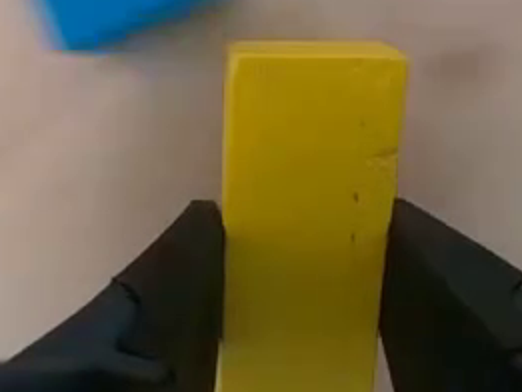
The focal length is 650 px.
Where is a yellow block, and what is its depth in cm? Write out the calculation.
Pixel: (313, 91)
Opposite edges: (226, 259), (382, 265)
Size in the image = √((382 − 226)² + (265 − 259)²) = 156 px
Physical size ≈ 2.2 cm
Depth = focal length × physical size ÷ size in the image = 650 × 2.2 ÷ 156 = 9.2 cm
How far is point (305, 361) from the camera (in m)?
0.095
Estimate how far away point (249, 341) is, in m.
0.094
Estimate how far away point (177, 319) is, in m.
0.068
